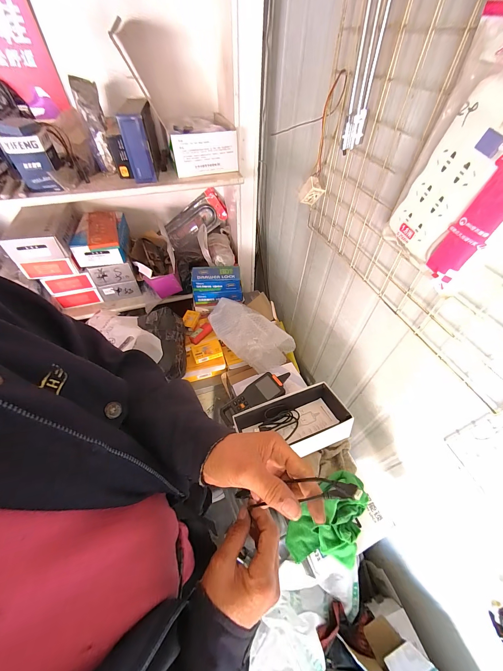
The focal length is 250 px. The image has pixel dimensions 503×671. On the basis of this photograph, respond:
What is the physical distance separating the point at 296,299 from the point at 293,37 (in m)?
0.70

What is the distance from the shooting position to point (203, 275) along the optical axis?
862mm

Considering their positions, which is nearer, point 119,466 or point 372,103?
point 119,466

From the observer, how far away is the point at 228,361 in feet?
2.78

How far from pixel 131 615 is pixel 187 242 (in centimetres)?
105.3

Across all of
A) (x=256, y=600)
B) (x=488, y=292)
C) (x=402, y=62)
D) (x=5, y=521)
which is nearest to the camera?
(x=5, y=521)

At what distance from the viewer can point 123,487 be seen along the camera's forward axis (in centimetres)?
23.8

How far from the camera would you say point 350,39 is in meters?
0.46

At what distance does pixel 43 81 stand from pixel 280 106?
62.9 cm

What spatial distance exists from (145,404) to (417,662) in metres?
0.85

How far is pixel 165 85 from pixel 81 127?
0.31 metres

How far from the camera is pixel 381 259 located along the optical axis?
523 mm

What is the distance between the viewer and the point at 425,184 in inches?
13.89

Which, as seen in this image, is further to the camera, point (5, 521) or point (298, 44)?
point (298, 44)

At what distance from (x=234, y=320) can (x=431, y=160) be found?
23.07 inches

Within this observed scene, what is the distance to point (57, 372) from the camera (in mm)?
228

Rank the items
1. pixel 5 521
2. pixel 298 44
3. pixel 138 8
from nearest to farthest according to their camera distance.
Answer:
pixel 5 521, pixel 298 44, pixel 138 8

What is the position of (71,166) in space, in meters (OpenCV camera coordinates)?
(-0.466, -0.436, 0.645)

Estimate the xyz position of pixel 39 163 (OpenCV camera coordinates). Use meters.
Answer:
(-0.482, -0.391, 0.568)

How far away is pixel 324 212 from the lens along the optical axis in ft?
2.17

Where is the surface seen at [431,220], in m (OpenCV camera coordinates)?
(0.257, -0.164, 0.356)

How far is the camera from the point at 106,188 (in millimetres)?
645

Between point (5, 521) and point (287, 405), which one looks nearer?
point (5, 521)
